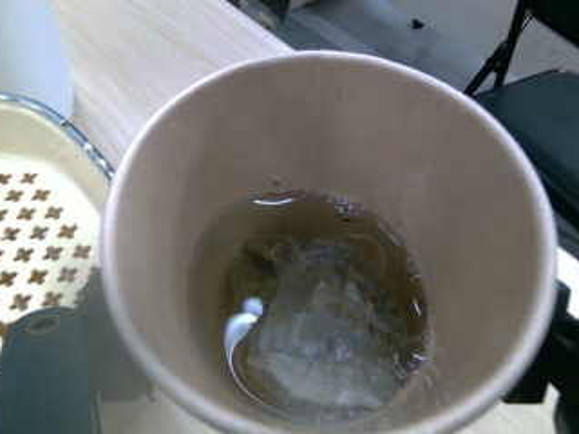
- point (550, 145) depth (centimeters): 81.8
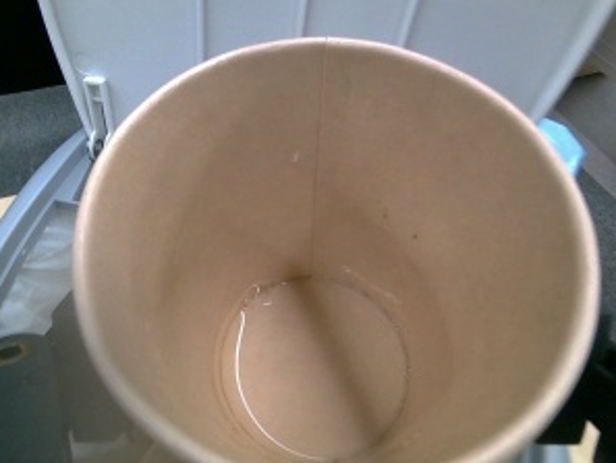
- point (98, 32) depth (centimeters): 15.0
